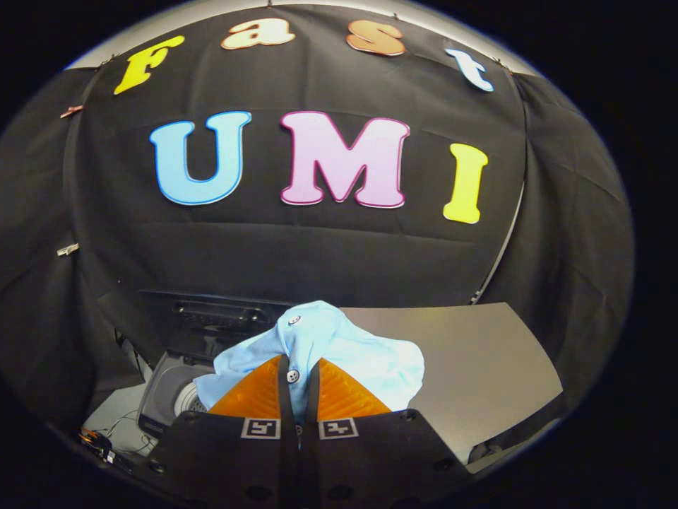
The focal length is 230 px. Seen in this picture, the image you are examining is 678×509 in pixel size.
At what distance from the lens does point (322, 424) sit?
0.061 meters

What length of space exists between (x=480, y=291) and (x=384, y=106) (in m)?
0.898

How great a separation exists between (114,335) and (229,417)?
1.324 metres

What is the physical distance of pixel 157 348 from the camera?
0.815 metres

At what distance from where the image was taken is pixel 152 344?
2.616 ft

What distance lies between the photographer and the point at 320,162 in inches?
22.80

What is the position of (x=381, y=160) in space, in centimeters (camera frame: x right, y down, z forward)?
(12.5, -29.7, 59.1)

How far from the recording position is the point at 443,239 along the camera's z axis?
726 millimetres

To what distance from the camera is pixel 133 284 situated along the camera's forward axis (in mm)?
641

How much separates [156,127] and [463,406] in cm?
97.4

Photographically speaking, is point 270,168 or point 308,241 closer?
point 270,168

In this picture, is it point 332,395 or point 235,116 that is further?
point 235,116

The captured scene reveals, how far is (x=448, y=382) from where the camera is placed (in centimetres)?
22.8

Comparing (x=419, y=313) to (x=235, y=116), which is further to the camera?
(x=235, y=116)

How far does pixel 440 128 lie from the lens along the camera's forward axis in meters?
0.548

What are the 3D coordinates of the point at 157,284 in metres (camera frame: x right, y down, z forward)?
(-0.664, 0.123, 0.658)

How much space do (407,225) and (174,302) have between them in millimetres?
653

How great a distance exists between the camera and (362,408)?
0.078 metres

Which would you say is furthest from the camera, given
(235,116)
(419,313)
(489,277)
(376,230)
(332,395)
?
(489,277)

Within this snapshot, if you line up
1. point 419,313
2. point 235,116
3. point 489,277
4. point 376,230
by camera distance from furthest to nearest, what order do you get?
1. point 489,277
2. point 376,230
3. point 235,116
4. point 419,313

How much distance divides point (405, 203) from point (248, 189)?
45.1 centimetres

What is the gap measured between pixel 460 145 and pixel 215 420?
2.695 ft

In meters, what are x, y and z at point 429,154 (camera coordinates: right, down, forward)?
(0.277, -0.336, 0.589)
